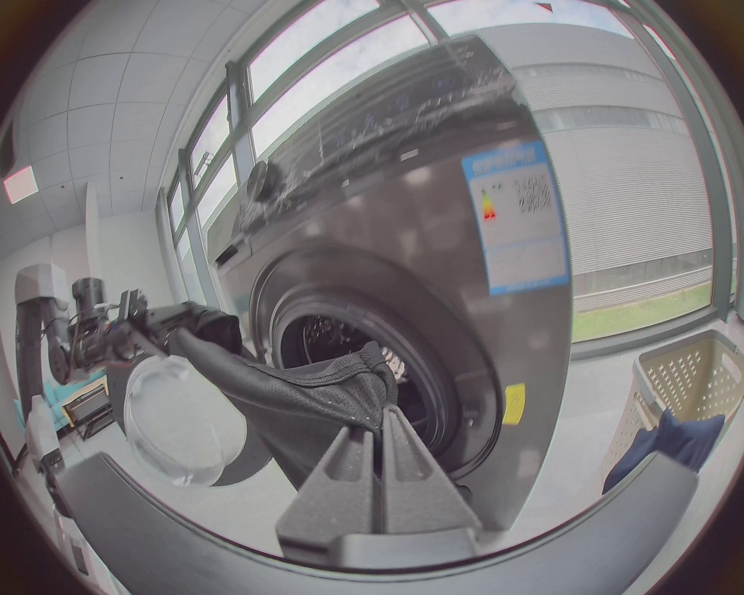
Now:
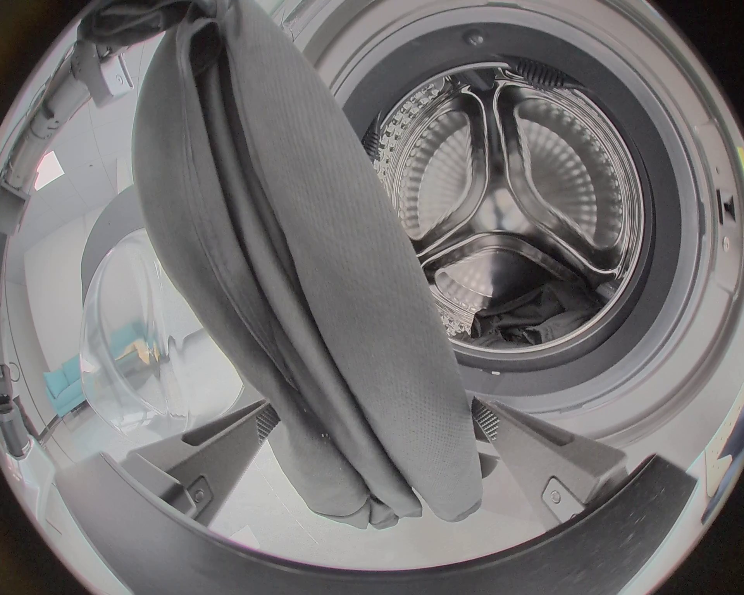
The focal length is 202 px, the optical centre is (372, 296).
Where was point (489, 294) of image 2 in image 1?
[402, 370]
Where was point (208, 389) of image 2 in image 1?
[222, 449]
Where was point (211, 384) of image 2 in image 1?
[224, 445]
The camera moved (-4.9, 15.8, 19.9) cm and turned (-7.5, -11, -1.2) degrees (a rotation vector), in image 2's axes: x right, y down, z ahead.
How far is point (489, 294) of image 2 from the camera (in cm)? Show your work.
Match in image 1: (402, 370)
Lens distortion: too large to triangulate
Depth ≈ 39.3 cm
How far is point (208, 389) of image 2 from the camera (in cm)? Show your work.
Match in image 1: (222, 449)
Lens distortion: too large to triangulate
Depth ≈ 20.5 cm
